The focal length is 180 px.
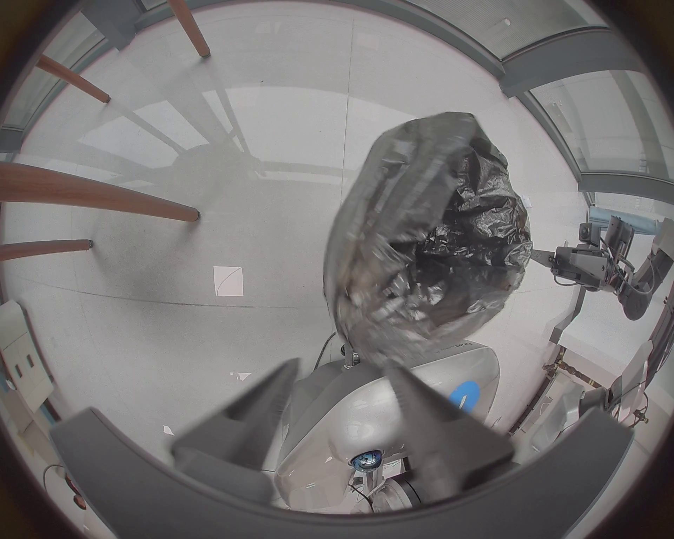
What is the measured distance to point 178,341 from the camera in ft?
1.070

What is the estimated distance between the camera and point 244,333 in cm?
36.2

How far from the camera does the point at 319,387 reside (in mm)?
295

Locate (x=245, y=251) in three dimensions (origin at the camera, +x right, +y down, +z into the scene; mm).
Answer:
(-180, -33, 330)

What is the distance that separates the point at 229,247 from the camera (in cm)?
32.2

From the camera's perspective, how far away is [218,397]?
376mm

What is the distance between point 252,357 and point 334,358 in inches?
7.85

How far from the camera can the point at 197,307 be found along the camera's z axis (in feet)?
1.080

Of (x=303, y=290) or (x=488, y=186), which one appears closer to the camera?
(x=488, y=186)

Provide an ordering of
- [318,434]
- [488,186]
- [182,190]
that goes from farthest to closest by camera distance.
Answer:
[182,190], [318,434], [488,186]

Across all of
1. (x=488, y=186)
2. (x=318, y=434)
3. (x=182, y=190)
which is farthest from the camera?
(x=182, y=190)

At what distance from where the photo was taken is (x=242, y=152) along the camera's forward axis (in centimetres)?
28.3

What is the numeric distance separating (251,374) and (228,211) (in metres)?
0.378

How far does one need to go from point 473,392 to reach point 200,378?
595mm

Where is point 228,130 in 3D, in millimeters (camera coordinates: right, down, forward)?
(-210, -267, 264)

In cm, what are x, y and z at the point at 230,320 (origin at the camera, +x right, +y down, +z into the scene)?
(-23.1, 11.3, 35.1)

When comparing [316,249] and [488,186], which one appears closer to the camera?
[488,186]

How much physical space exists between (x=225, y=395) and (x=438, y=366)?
514 mm

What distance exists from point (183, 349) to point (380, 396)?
0.445 metres

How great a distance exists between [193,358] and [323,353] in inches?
12.71

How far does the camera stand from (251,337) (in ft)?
1.206

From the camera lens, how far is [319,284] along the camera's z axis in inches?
14.83

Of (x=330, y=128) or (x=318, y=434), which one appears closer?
(x=318, y=434)
